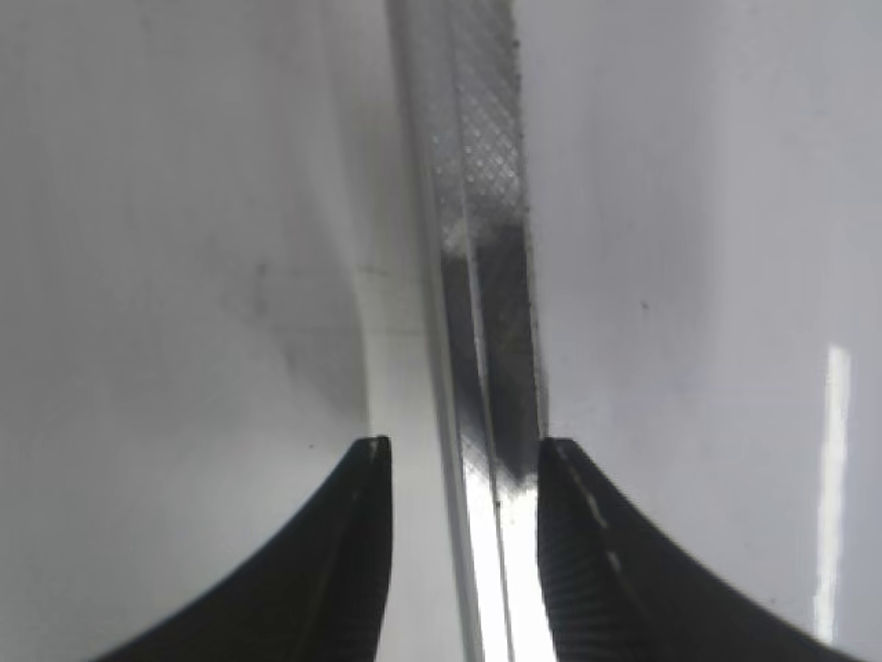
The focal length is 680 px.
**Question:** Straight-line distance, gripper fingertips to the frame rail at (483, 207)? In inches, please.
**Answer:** 2.0 inches

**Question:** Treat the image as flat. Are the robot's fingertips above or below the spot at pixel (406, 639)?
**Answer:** above

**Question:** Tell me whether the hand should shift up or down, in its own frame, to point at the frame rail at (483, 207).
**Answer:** up

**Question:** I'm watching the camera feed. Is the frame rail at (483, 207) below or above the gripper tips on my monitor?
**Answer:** above

